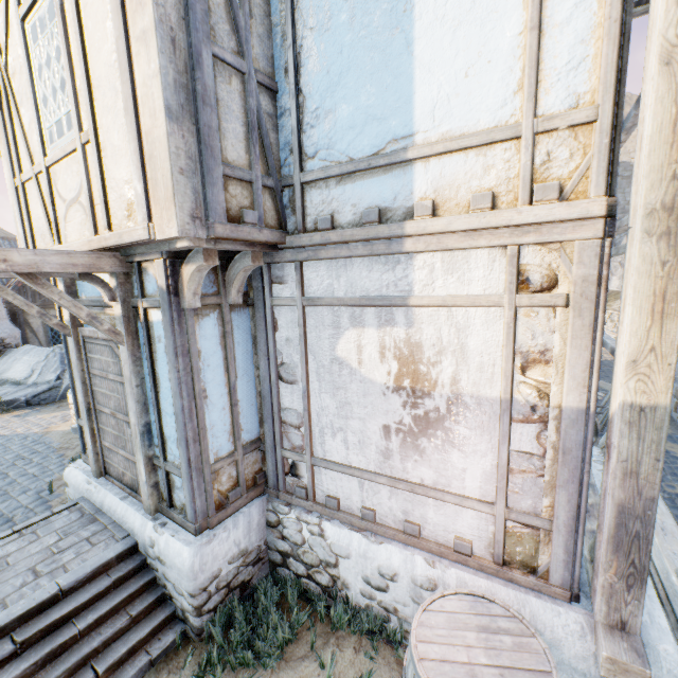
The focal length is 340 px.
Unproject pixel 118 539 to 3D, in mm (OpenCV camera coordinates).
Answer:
(-2566, 2332, 3938)

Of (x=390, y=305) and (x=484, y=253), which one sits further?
(x=390, y=305)

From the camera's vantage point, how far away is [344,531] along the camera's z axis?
3.64 m

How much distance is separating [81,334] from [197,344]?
2142 mm

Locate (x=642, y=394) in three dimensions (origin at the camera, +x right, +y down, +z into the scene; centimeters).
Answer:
(194, 36, 217)

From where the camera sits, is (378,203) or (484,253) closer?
(484,253)

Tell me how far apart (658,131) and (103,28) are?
4.09 meters

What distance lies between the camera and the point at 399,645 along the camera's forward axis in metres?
3.39

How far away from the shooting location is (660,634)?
2.48m

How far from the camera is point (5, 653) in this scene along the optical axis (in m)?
2.88

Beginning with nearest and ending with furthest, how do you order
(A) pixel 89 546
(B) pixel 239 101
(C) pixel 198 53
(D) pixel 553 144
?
(D) pixel 553 144, (C) pixel 198 53, (B) pixel 239 101, (A) pixel 89 546

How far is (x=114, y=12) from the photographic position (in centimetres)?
259

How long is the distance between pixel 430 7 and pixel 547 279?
2229mm

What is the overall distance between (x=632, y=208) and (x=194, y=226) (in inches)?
122

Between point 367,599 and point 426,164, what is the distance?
424cm

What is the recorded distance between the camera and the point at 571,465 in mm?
2574

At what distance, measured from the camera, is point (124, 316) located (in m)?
3.55

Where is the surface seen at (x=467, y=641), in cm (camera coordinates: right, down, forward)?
(90, 211, 237)

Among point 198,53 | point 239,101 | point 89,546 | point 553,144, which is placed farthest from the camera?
point 89,546

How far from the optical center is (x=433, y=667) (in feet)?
7.27

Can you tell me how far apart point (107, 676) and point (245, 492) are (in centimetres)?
186

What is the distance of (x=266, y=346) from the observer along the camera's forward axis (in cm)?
389

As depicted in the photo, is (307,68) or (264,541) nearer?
(307,68)
